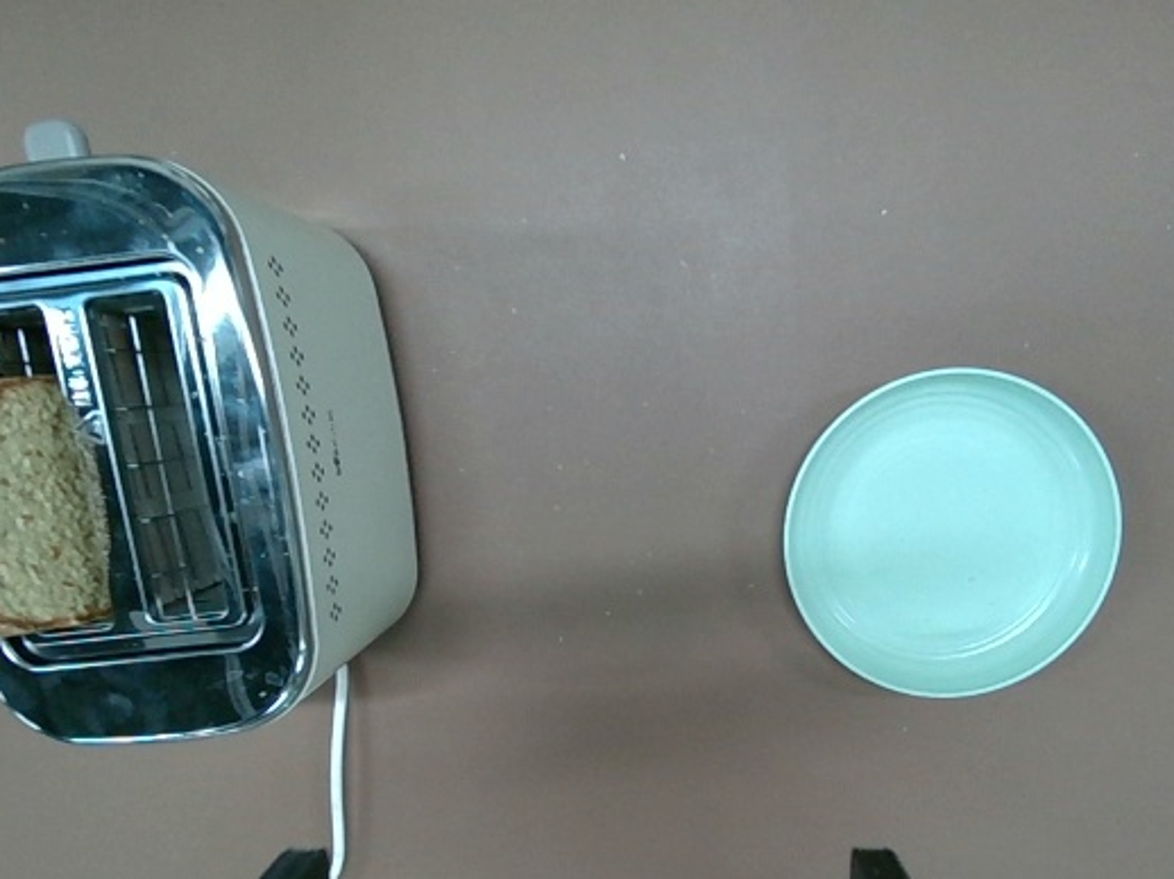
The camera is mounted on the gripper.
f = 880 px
### Pulling the toaster to centre it in the picture: is the leading edge its left or right side?
right

### With columns numbered from the right edge, is the column shift that would bring the toaster to the centre positive or negative?
negative

